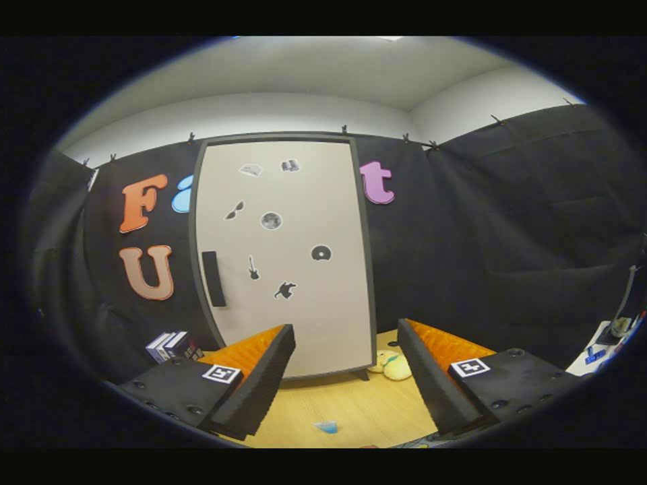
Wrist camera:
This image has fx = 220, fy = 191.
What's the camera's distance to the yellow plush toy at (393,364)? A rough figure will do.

63cm

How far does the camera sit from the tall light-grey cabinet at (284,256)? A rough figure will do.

50cm

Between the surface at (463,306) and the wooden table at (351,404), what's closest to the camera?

the wooden table at (351,404)

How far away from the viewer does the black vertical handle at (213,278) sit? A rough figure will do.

45cm

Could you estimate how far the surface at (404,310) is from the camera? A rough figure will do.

122cm

